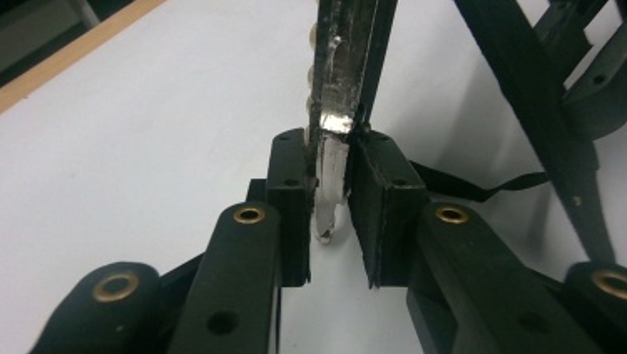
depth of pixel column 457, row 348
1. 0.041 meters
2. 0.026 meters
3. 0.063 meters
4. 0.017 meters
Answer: 3
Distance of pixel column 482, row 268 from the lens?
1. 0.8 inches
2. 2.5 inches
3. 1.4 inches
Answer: 2
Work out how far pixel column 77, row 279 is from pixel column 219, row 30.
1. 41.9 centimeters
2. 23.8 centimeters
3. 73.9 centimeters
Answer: 2
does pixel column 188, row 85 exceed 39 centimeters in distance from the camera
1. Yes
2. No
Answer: 2
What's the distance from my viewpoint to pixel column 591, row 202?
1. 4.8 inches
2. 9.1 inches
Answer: 1
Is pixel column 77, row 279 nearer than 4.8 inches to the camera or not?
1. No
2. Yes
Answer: 1
